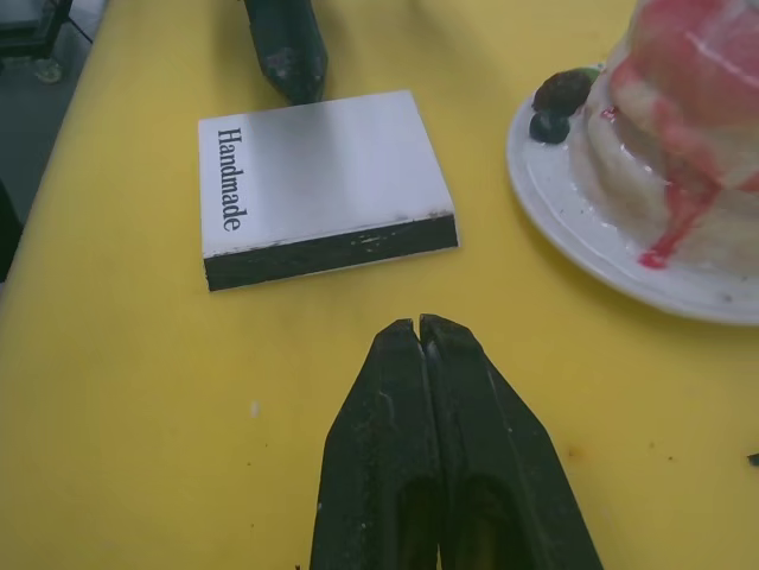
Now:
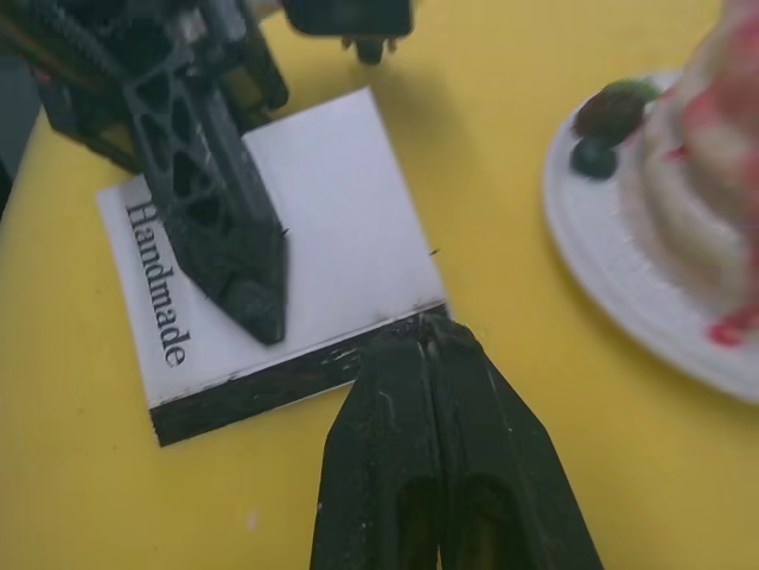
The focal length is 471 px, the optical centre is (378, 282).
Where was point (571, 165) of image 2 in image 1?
[529, 133]
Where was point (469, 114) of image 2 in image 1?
[444, 98]
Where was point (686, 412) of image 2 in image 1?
[624, 329]
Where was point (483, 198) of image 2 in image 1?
[455, 164]
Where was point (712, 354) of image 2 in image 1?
[643, 276]
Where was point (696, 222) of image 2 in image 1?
[625, 166]
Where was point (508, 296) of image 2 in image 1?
[474, 239]
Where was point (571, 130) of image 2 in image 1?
[530, 106]
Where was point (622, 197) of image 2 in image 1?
[570, 157]
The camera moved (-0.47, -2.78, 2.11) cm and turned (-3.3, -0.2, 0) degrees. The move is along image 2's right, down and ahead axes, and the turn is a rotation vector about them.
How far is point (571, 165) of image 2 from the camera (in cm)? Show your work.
In image 1: (529, 133)
Lens distortion: small
With the camera's turn undone = (529, 133) rotated by (3.3, 0.2, 0) degrees = (534, 102)
Shift in y = 102 − 165 = -63 px
Pixels from centre = 102 − 282 = -180 px
Depth = (focal length × move down − pixels from centre × move ahead) / shift = (471 × (-2.78) − (-180) × 2.11) / (-63) = (-1309.38 − (-379.8)) / (-63) = -929.58 / (-63) = 14.8 cm
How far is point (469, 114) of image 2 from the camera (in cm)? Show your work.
In image 1: (444, 98)
Lens distortion: small
With the camera's turn undone = (444, 98) rotated by (3.3, 0.2, 0) degrees = (447, 66)
Shift in y = 66 − 114 = -48 px
Pixels from centre = 66 − 282 = -216 px
Depth = (focal length × move down − pixels from centre × move ahead) / shift = (471 × (-2.78) − (-216) × 2.11) / (-48) = (-1309.38 − (-455.76)) / (-48) = -853.62 / (-48) = 17.8 cm
